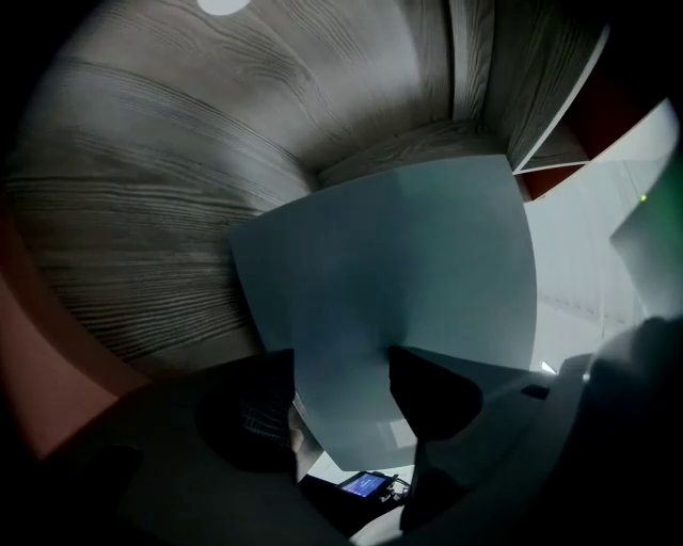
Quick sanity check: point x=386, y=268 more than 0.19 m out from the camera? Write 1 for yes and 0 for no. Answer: 0
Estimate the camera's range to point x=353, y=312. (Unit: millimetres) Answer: 93 mm
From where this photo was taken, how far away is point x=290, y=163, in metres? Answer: 0.207 m
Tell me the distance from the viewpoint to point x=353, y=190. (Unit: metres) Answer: 0.083 m
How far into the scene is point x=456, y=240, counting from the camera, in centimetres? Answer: 8.0 cm
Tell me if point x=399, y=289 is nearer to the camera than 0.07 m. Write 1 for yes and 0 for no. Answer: 0
